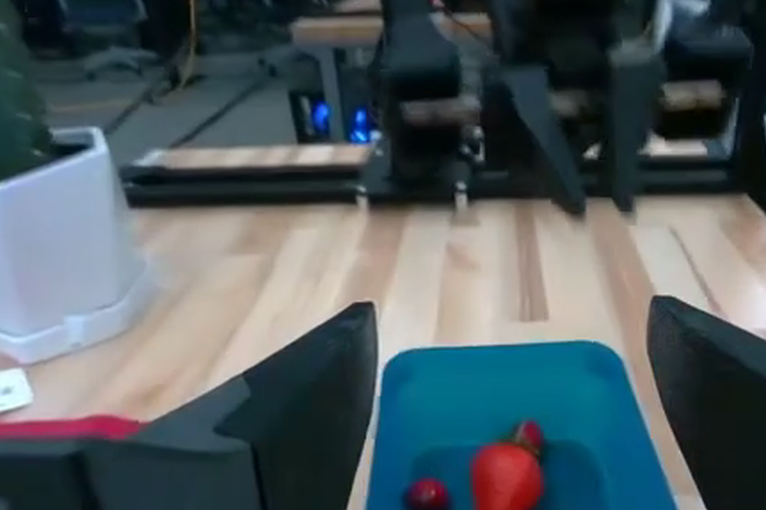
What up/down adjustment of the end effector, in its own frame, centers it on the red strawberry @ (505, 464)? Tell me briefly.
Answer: You need 158 mm down.
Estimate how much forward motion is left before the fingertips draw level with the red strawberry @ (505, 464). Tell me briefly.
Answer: Around 135 mm forward.
